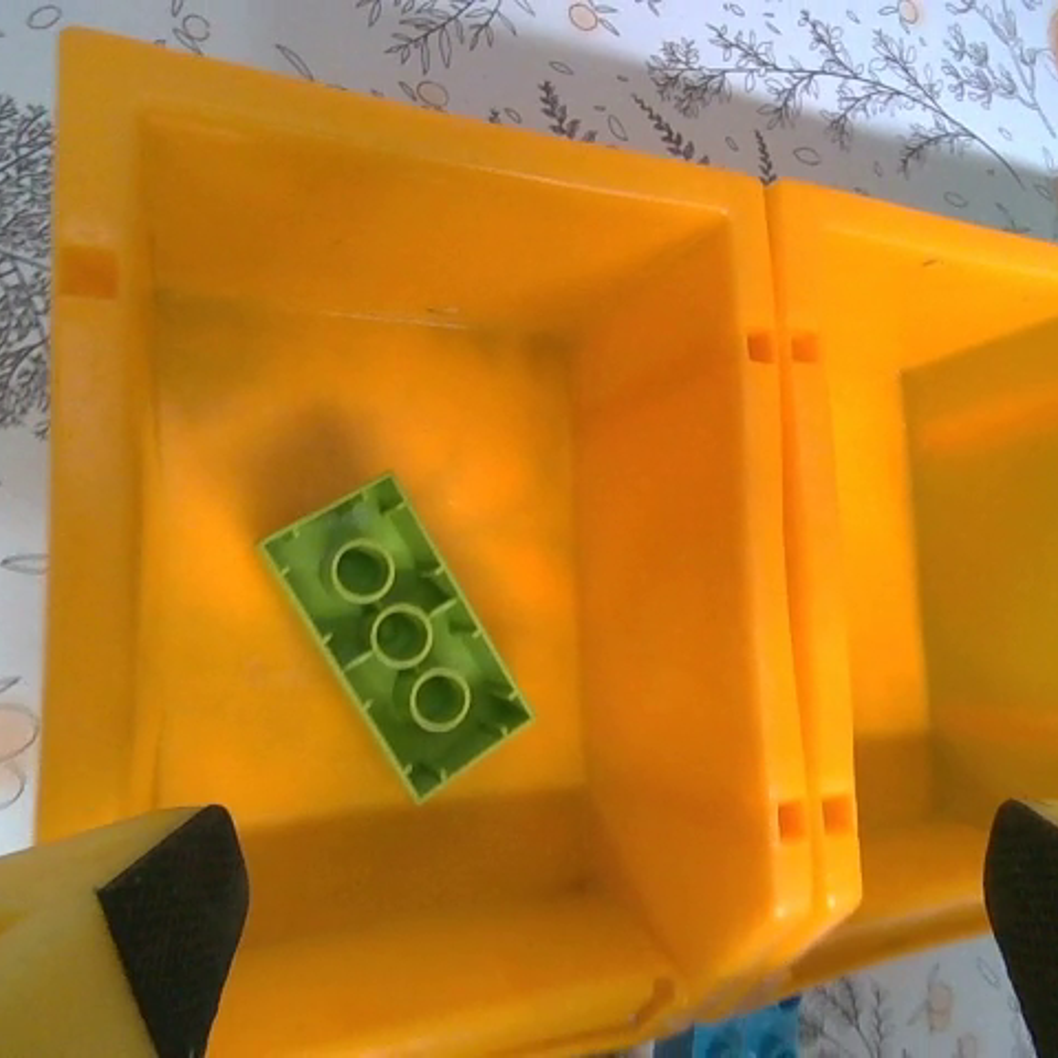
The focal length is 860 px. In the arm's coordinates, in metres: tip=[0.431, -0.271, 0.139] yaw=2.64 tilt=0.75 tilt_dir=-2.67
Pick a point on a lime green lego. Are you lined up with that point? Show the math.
Lime green lego: pixel (395, 635)
Spot straight below the gripper: (389, 755)
Gap right in the picture: about 0.001 m
Gap up in the picture: about 0.026 m
Picture right, in the arm's axes = (cos(yaw), sin(yaw)) = (cos(2.64), sin(2.64)) = (-0.877, 0.481)
Picture up, in the arm's axes = (-sin(yaw), cos(yaw)) = (-0.481, -0.877)
Move = gap right * picture right + gap up * picture up = 0.001 * (-0.877, 0.481) + 0.026 * (-0.481, -0.877) = (-0.013, -0.022) m
Goal = tip + move = (0.431, -0.271) + (-0.013, -0.022) = (0.418, -0.293) m
Distance to move = sqrt((-0.013)^2 + (-0.022)^2) = 0.026 m
Lined up (within 0.02 m)? 0.026 >= 0.02, so no
